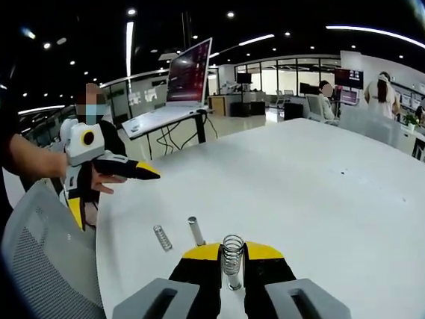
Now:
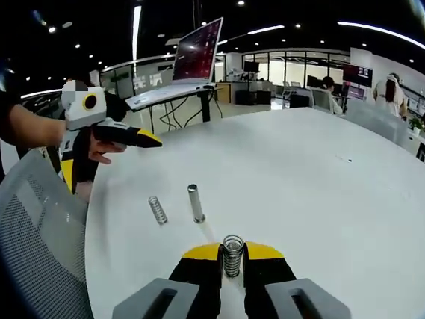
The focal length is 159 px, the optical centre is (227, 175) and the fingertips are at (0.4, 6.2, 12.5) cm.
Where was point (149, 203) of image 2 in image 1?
[154, 231]
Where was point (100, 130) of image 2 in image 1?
[100, 164]
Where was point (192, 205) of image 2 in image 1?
[193, 234]
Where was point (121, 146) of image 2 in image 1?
[121, 178]
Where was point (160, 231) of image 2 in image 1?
[166, 256]
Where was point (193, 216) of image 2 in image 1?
[195, 242]
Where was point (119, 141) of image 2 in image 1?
[119, 174]
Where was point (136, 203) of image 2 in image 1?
[141, 232]
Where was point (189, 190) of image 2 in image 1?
[189, 222]
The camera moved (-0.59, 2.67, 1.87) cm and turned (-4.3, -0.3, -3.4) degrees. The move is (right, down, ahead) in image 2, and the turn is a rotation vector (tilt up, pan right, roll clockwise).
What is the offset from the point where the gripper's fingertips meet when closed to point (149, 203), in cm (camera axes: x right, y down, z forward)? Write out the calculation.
Same point in image 1: (154, 231)
Lens distortion: too large to triangulate
Depth ≈ 22.3 cm
Right of the camera ≈ -12.1 cm
Down from the camera ≈ 4.4 cm
From the fingertips = (right, down, depth) − fingertips = (-12.1, 4.4, 22.3) − (0.4, 6.2, 12.5) = (-12.5, -1.8, 9.8) cm
Between the fingers? no
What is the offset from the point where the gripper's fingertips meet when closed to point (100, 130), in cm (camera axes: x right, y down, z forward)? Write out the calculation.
Same point in image 1: (100, 164)
Lens distortion: too large to triangulate
Depth ≈ 19.6 cm
Right of the camera ≈ -21.5 cm
Down from the camera ≈ -7.5 cm
From the fingertips = (right, down, depth) − fingertips = (-21.5, -7.5, 19.6) − (0.4, 6.2, 12.5) = (-21.9, -13.7, 7.1) cm
Between the fingers? no
